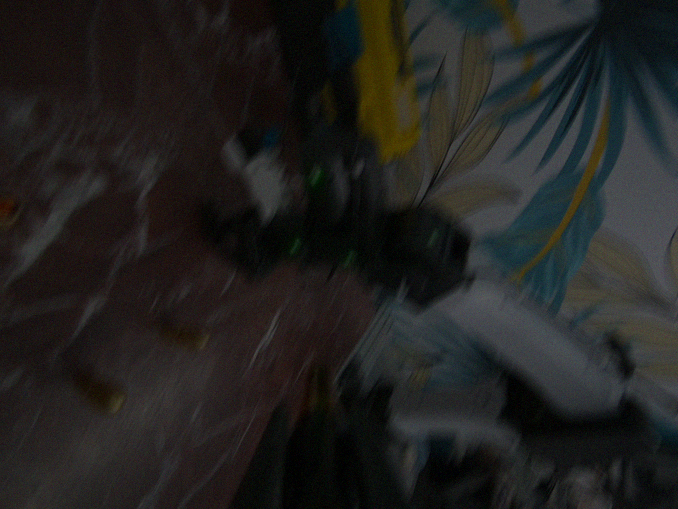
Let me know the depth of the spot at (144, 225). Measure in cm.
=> Approx. 29.8 centimeters
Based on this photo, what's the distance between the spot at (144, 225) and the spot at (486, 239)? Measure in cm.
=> Approx. 63.7 centimeters
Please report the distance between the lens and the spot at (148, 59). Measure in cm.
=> Approx. 30.7 centimeters
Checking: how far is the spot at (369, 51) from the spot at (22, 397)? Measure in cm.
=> Approx. 54.1 centimeters
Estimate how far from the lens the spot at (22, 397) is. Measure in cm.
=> Approx. 21.3 centimeters
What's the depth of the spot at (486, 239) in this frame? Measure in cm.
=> Approx. 64.7 centimeters
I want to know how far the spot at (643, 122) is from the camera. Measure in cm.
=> Approx. 47.7 centimeters
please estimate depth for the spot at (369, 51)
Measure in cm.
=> Approx. 43.0 centimeters
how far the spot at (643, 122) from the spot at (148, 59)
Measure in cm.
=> Approx. 70.9 centimeters
